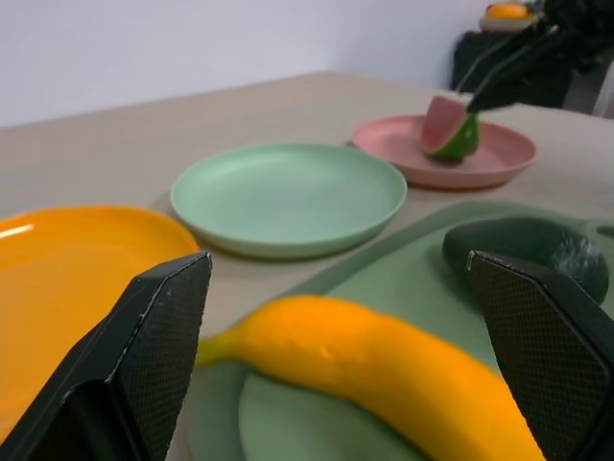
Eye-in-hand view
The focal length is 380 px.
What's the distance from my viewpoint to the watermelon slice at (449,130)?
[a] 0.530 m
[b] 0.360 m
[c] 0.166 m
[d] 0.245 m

b

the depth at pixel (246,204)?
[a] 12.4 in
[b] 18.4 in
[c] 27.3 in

a

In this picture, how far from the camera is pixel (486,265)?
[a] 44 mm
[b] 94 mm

b

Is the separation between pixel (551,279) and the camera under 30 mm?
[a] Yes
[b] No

b

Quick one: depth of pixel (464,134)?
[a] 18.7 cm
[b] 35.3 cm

b

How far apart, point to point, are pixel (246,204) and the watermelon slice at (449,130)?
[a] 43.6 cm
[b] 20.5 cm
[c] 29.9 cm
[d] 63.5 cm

b

